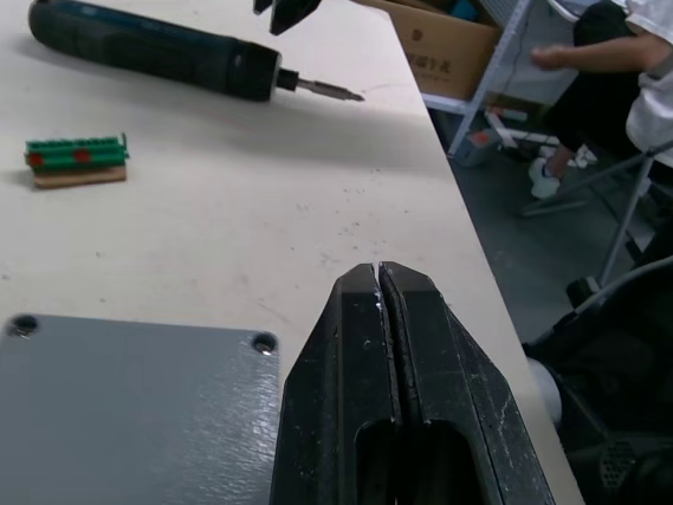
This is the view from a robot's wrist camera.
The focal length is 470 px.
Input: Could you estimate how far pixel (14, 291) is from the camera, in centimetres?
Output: 18.9 cm
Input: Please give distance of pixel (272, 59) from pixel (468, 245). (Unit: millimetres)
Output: 181 mm
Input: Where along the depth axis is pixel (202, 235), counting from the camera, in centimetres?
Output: 23.7 cm
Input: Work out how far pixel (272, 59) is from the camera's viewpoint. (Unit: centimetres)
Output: 31.4 cm
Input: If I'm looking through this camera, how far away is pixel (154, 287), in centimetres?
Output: 20.7 cm
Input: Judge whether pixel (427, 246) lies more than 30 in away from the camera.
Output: no
